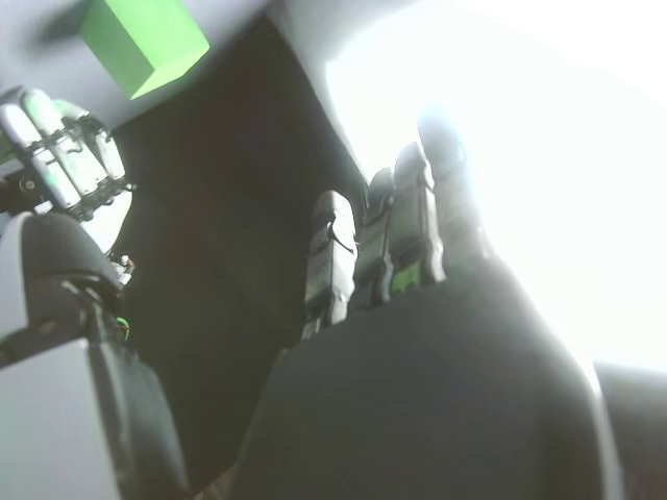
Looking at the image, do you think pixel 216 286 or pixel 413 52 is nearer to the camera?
pixel 413 52

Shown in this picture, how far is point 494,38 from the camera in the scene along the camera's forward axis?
1.319 ft

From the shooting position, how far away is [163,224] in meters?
0.861

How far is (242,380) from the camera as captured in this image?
0.960 meters

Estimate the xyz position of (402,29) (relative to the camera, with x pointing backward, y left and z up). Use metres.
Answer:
(-0.455, -0.061, 0.315)

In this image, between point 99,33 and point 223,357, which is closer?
point 99,33

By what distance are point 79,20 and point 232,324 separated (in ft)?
2.491

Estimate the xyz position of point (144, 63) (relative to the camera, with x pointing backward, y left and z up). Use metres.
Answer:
(-0.257, 0.161, 0.154)

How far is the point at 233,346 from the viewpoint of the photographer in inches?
36.88

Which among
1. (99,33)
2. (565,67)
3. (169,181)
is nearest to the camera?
(99,33)

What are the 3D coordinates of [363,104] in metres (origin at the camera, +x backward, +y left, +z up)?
(-0.582, -0.011, 0.274)

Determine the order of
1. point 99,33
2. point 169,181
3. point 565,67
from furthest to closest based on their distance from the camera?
point 169,181 → point 565,67 → point 99,33

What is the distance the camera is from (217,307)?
0.908 meters

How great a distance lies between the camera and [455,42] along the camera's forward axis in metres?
0.429

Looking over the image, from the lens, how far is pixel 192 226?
34.18 inches

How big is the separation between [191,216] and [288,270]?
0.901 feet

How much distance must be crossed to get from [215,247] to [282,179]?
0.812ft

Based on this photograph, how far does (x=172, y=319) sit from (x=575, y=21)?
97.9 cm

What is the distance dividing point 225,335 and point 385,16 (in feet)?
2.641

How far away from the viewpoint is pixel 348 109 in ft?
1.999

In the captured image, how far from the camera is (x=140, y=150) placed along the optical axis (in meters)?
0.822

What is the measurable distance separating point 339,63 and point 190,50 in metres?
0.327

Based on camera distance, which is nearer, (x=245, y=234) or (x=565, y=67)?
(x=565, y=67)
